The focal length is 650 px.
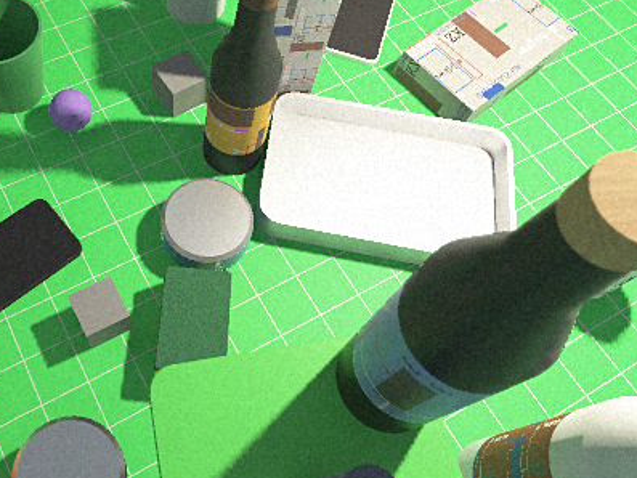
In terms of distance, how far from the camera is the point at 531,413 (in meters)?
0.609

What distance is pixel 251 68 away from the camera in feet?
1.649

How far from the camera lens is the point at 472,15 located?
0.741 meters

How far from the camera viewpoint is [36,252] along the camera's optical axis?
1.825 feet

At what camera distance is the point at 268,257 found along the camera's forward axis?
2.014ft

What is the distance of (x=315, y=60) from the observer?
2.060ft

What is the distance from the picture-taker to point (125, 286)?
1.875ft

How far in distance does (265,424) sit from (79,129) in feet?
1.239

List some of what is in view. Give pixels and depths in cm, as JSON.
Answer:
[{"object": "ball", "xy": [71, 109], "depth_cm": 58.9}]

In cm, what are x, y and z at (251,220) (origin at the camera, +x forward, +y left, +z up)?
(58.8, 6.2, 1.7)

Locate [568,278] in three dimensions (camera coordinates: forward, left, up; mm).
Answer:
(215, -73, -11)

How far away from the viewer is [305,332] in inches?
23.31
